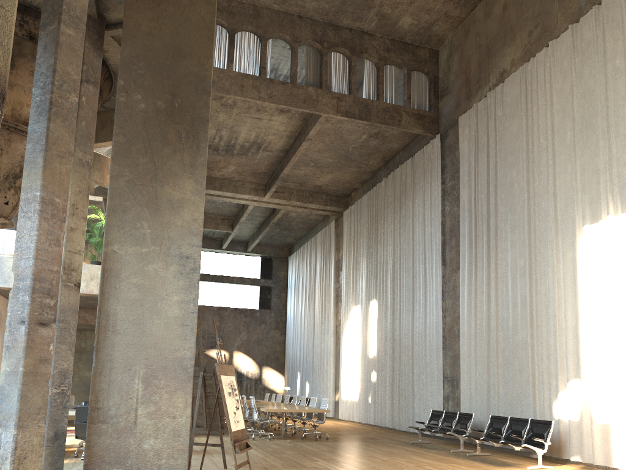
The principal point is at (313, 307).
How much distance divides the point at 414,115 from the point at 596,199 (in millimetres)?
7243

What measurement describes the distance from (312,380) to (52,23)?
68.2 feet

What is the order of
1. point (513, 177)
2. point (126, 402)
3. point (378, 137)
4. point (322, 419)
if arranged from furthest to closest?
1. point (378, 137)
2. point (322, 419)
3. point (513, 177)
4. point (126, 402)

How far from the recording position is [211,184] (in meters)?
21.1

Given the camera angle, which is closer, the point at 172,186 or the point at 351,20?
the point at 172,186

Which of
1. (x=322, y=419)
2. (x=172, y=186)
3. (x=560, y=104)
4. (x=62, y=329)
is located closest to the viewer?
(x=172, y=186)

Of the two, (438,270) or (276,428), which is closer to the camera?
(438,270)

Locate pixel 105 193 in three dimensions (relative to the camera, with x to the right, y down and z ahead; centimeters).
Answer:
(-841, -464, 2177)

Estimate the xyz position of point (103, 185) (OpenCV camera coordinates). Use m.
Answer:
(-4.76, -2.79, 12.22)

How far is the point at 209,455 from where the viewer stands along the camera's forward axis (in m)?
9.91

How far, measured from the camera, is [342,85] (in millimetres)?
15553

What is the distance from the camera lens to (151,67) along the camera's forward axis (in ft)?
21.3

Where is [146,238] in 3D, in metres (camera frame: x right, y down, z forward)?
(-1.93, -0.79, 6.22)

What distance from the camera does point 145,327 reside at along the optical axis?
6091 millimetres

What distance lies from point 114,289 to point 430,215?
37.8 ft

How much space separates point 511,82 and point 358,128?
5371mm

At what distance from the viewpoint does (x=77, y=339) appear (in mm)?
27334

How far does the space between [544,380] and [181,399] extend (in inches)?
307

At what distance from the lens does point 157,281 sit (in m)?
6.20

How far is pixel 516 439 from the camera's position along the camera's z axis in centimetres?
1021

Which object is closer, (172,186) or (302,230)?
(172,186)

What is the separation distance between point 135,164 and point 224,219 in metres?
20.6

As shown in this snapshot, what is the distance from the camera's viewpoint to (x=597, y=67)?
10.1m
